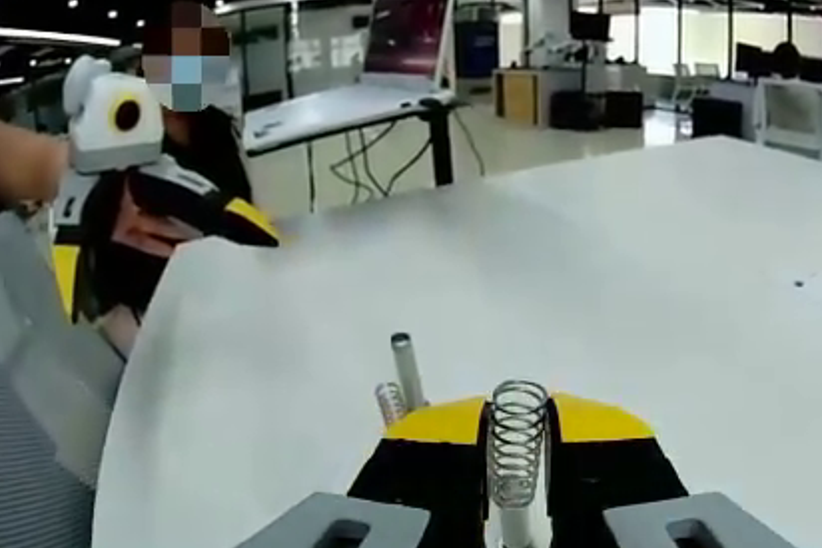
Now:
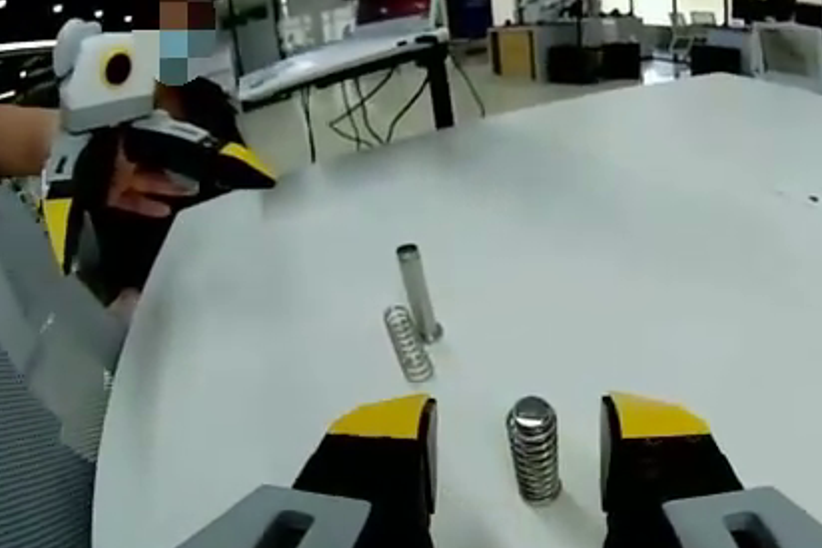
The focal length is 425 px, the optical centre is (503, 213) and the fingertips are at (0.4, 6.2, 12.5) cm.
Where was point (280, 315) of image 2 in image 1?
[279, 367]
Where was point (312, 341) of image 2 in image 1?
[308, 402]
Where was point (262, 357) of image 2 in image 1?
[261, 412]
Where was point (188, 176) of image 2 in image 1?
[193, 225]
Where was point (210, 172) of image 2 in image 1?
[215, 225]
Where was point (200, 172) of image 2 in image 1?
[205, 223]
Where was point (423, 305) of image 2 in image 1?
[414, 386]
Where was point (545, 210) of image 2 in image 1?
[535, 288]
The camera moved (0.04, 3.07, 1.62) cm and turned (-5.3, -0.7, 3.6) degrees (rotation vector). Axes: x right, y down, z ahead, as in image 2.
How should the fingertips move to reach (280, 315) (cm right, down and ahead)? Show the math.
Same point in image 1: (279, 367)
Lens distortion: too large to triangulate
Estimated depth: about 26.0 cm
Right of the camera: about -15.6 cm
Down from the camera: about 7.2 cm
From the fingertips = (right, down, depth) - fingertips = (-15.6, 7.2, 26.0) - (0.4, 6.2, 12.5) = (-16.0, 1.0, 13.5) cm
Between the fingers? no
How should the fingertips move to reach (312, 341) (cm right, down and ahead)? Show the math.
Same point in image 1: (308, 402)
Lens distortion: too large to triangulate
Estimated depth: about 23.5 cm
Right of the camera: about -11.8 cm
Down from the camera: about 8.0 cm
From the fingertips = (right, down, depth) - fingertips = (-11.8, 8.0, 23.5) - (0.4, 6.2, 12.5) = (-12.2, 1.8, 11.0) cm
Between the fingers? no
